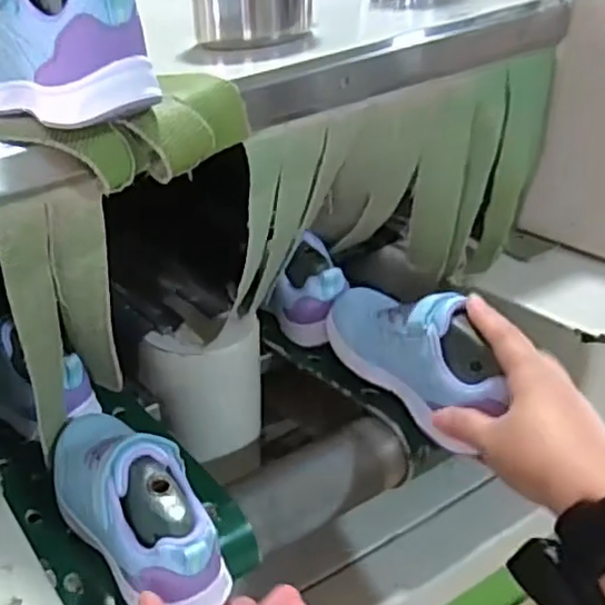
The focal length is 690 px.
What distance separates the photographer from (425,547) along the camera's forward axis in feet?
1.92

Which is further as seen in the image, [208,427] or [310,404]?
[310,404]

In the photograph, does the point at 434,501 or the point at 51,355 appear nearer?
the point at 51,355

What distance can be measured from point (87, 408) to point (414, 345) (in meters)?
0.25

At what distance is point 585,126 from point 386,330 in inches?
9.81

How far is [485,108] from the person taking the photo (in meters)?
0.60

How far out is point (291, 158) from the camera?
50.0 centimetres

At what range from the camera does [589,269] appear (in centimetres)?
64.4

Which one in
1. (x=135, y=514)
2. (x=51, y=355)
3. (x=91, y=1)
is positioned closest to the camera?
(x=91, y=1)

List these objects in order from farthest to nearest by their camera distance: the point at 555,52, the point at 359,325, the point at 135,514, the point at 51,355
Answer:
the point at 555,52
the point at 359,325
the point at 51,355
the point at 135,514

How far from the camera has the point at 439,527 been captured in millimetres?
598

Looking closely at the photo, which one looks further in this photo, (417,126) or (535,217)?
(535,217)

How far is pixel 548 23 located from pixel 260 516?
0.43 metres

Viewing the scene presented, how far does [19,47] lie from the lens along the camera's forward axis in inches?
14.09

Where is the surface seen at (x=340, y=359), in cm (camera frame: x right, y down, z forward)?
(2.7, 4.9, 58.9)

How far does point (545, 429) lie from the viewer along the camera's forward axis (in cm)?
44.2

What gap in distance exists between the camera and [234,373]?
0.57m

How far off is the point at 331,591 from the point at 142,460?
0.24 m

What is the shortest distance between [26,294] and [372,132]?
0.931 ft

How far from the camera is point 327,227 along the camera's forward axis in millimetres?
634

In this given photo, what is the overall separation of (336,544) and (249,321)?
199 mm

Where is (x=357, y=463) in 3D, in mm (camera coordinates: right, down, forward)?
(38, 121, 528)

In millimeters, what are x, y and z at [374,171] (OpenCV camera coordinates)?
(50, -100, 588)
